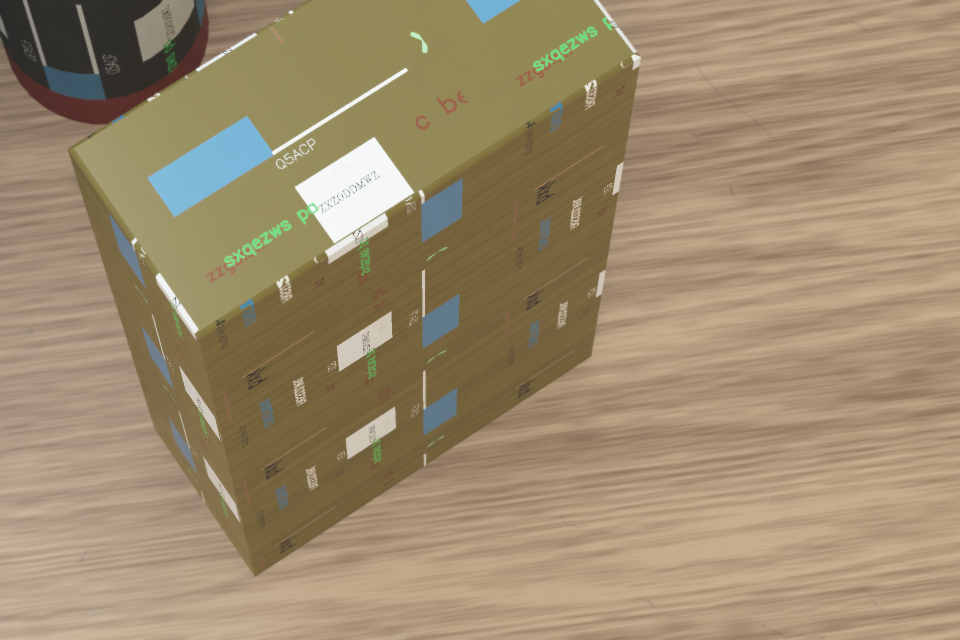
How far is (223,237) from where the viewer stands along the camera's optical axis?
500 millimetres

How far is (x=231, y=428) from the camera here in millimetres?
549

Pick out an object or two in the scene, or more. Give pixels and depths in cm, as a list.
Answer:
- box [360,242]: 50.4 cm

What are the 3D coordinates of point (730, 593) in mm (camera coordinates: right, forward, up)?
(53, 655, -58)

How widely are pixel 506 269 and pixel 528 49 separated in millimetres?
70

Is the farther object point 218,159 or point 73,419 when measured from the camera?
point 73,419

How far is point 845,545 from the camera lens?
659 millimetres

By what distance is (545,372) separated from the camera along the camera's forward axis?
657mm

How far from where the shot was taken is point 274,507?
61.5 cm

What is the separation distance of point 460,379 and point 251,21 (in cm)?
11.8

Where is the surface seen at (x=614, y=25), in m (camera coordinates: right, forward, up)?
(0.022, 0.512, 0.048)

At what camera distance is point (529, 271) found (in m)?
0.581

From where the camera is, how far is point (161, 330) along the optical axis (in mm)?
537

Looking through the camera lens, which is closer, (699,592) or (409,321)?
(409,321)

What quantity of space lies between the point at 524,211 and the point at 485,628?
0.445 feet

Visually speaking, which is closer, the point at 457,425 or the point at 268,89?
the point at 268,89

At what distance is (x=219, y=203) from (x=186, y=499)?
0.169 meters

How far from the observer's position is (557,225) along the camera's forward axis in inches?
22.30
